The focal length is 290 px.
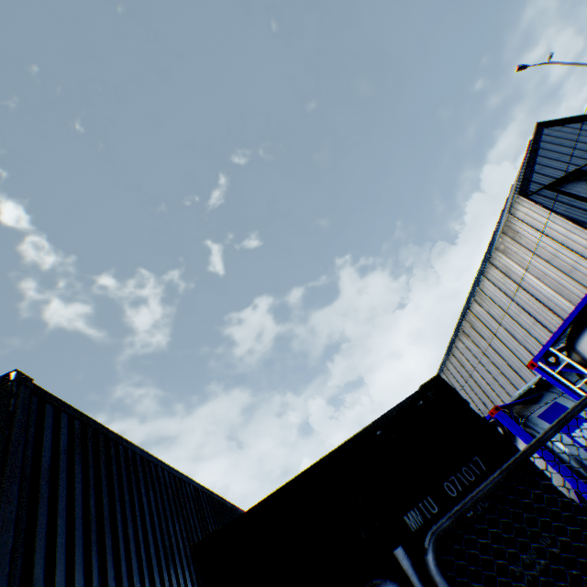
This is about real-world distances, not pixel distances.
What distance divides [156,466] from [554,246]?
23.0m

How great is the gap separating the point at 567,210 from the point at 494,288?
7311 mm

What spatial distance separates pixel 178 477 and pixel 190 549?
5.18 feet

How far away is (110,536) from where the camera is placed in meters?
4.05

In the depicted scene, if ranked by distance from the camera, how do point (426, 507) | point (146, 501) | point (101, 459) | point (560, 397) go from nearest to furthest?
point (426, 507) < point (101, 459) < point (146, 501) < point (560, 397)

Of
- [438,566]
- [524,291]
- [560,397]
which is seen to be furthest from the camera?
[524,291]

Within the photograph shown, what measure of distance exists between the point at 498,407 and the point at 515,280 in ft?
58.9

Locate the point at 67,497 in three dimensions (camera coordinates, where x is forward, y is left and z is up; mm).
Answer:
(3701, 2851, -2573)

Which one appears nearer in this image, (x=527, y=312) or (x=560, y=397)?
(x=560, y=397)

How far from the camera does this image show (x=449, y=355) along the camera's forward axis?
32.8 meters

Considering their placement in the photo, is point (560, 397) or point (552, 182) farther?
point (552, 182)

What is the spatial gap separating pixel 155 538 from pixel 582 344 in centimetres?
802

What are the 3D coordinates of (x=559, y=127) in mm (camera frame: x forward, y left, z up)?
(25453, -23107, 14437)

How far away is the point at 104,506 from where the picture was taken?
422 cm

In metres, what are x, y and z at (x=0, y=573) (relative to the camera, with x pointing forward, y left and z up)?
(2.51, 2.51, -2.40)

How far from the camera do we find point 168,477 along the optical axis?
6684 millimetres

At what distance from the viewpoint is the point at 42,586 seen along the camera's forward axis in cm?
285

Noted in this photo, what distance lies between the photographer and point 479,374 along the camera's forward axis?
94.1 ft

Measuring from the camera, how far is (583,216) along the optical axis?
1716cm

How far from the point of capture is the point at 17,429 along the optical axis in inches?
134

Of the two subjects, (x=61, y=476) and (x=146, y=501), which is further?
(x=146, y=501)

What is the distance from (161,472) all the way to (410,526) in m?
6.13

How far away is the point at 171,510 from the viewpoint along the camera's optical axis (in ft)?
20.0
